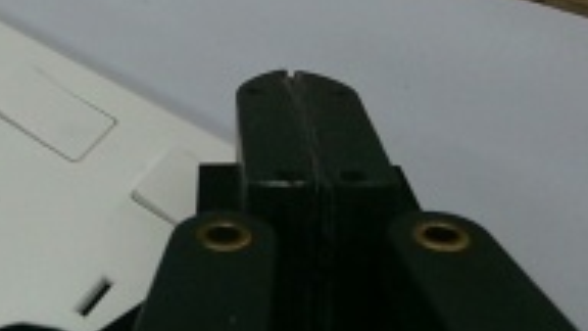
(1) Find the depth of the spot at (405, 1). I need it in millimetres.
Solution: Approximately 206 millimetres.
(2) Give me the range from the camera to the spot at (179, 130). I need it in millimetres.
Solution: That's 142 millimetres.
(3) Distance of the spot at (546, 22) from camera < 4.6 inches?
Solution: Nope.
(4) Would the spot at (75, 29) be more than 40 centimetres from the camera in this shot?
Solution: Nope.
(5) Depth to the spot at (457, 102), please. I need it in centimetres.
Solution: About 18.3 centimetres.
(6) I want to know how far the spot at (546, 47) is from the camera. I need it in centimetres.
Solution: It's 19.6 centimetres away.
